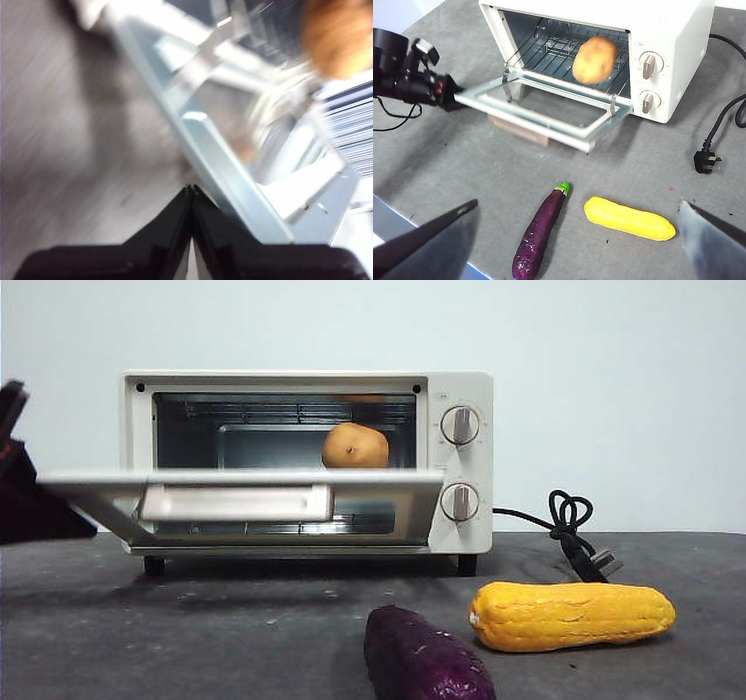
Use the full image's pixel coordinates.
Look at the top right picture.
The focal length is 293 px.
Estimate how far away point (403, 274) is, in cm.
8.1
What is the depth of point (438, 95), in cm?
55.9
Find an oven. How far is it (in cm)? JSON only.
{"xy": [673, 32], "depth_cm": 37.9}
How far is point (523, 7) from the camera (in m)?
0.475
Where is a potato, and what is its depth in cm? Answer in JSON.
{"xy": [596, 59], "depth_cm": 47.5}
